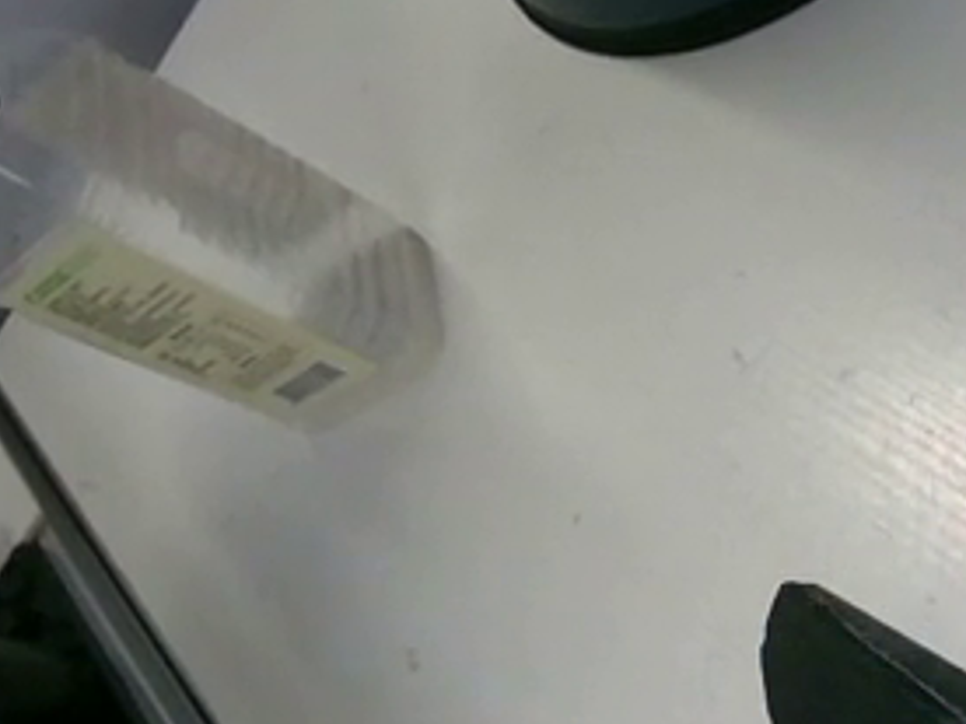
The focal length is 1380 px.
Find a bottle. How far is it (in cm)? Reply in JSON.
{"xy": [187, 260], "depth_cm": 45.9}
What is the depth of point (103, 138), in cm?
44.1
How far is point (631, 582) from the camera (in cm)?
44.8
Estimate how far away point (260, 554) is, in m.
0.577
